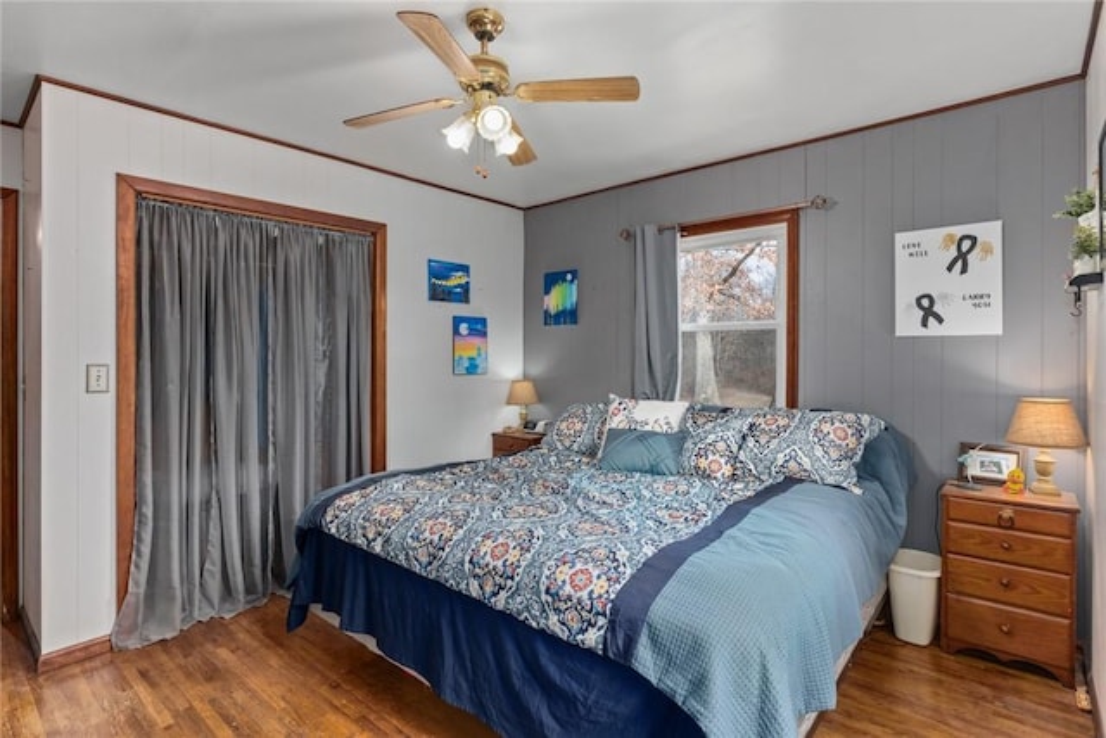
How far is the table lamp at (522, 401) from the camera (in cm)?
450.8
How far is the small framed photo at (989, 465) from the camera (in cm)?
270.5
